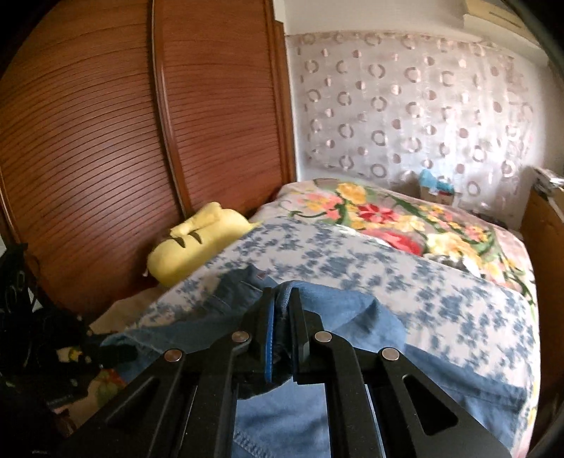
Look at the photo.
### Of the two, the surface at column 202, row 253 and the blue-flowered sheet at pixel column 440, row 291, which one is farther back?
The surface at column 202, row 253.

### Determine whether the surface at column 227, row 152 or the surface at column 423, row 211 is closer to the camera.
The surface at column 227, row 152.

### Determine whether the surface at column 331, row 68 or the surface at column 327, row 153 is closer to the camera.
The surface at column 331, row 68.

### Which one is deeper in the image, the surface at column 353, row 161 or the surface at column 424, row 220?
The surface at column 353, row 161.

